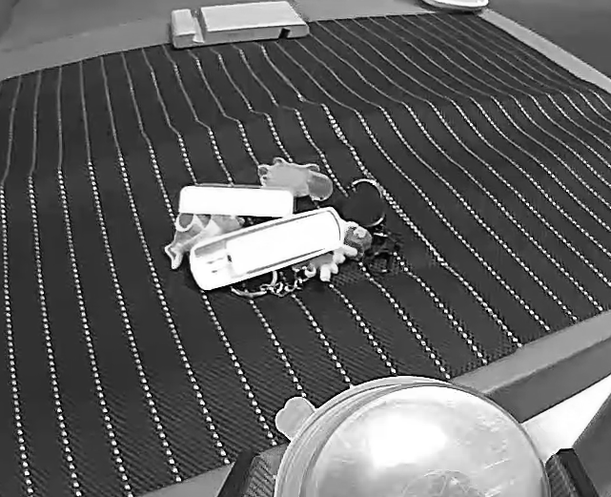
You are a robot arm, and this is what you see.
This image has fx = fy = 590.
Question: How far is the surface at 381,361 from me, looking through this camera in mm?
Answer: 249 mm

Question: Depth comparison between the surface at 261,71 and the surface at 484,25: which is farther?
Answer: The surface at 484,25

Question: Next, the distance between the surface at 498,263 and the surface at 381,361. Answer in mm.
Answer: 97 mm

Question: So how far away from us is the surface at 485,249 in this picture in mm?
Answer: 312 mm

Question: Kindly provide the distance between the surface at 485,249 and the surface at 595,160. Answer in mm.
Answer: 155 mm

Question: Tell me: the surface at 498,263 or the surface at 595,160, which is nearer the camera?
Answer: The surface at 498,263

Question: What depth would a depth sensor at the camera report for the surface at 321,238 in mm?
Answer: 274 mm

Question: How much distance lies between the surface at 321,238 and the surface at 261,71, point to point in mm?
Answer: 252 mm

